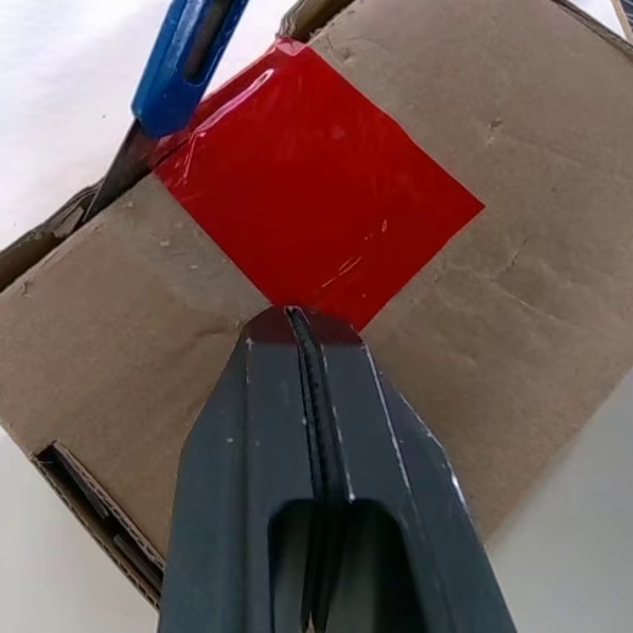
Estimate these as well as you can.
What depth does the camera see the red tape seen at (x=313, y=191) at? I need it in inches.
Estimated at 4.4 in.
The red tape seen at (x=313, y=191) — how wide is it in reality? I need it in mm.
Probably around 54 mm.
